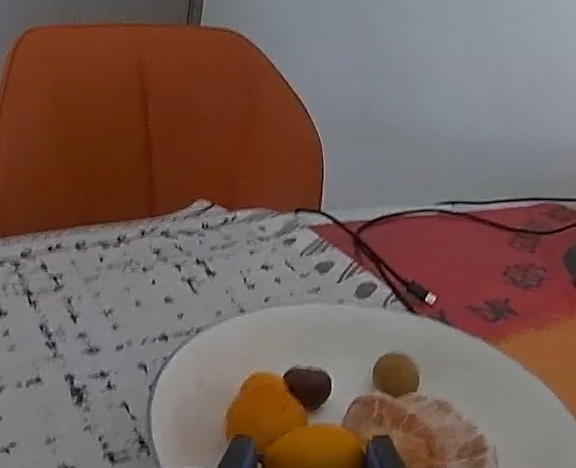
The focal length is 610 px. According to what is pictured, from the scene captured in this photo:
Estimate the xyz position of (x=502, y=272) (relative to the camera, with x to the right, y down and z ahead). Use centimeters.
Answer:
(20.6, 3.5, 55.6)

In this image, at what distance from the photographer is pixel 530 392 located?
298 millimetres

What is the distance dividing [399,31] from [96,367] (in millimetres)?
970

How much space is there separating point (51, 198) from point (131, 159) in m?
0.15

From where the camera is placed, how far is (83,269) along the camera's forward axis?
0.43 meters

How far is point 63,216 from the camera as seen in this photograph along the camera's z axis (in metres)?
0.67

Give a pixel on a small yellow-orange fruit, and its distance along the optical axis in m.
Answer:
(313, 461), 0.135 m

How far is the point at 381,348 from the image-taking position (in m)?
0.34

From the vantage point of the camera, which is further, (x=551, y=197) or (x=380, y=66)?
(x=380, y=66)

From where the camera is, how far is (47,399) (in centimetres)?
29.1

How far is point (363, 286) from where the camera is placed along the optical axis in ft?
1.47

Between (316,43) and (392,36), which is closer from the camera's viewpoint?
(392,36)

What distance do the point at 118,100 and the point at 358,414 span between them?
594 millimetres

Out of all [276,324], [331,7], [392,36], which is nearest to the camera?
[276,324]

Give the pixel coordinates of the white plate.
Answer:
(516,398)

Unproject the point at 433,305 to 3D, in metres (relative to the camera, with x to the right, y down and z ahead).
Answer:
(0.116, 0.056, 0.471)

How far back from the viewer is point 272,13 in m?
1.45

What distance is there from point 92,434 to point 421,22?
0.99m

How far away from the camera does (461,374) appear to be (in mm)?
325
